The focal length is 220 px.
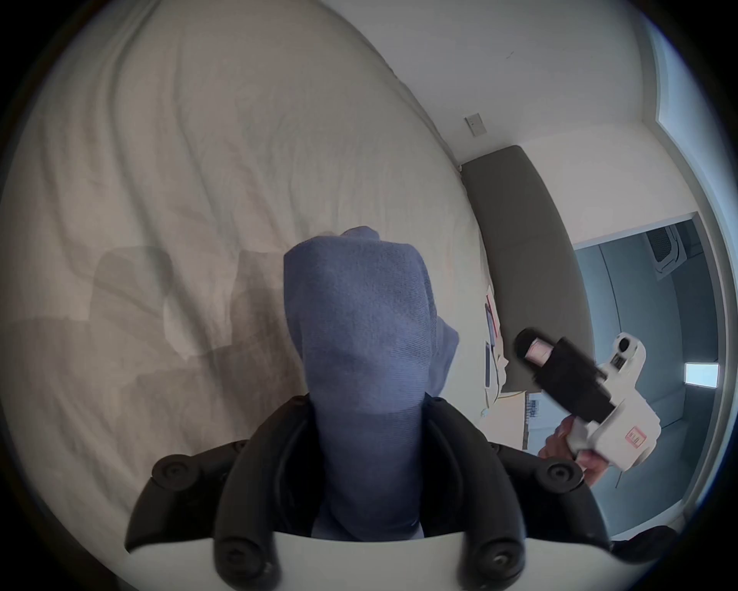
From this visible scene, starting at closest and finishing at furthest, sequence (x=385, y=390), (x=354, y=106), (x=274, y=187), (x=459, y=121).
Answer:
(x=385, y=390) → (x=274, y=187) → (x=354, y=106) → (x=459, y=121)

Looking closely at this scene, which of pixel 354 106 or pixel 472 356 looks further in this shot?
pixel 472 356

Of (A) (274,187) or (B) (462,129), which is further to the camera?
(B) (462,129)

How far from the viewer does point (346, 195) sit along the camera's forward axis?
20.8cm

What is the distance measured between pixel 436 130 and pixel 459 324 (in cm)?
122.1

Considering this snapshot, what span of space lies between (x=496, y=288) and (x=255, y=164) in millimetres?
1164

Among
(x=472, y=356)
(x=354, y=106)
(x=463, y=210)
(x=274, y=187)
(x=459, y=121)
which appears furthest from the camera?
(x=459, y=121)

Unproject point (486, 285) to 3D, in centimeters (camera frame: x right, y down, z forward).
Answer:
(50.9, -4.9, 86.0)

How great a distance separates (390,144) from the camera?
1.139 feet

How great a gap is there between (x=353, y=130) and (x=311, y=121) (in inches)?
3.39

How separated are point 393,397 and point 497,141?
1.747 meters

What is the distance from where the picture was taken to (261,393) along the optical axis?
110 millimetres

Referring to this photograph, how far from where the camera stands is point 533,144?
0.998 meters

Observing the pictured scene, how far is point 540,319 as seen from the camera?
83.8cm

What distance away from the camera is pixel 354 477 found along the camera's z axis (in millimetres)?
68

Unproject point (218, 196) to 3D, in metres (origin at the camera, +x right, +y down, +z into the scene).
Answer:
(-0.094, -0.062, 0.106)

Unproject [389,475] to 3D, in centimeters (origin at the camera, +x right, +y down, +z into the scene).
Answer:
(0.8, 7.1, 6.8)

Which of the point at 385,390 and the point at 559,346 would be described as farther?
the point at 559,346

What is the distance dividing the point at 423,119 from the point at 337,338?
44.16 inches

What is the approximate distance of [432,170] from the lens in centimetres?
54.7

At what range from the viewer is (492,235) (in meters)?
1.086

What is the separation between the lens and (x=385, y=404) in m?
0.077

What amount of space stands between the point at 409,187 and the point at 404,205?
72 mm
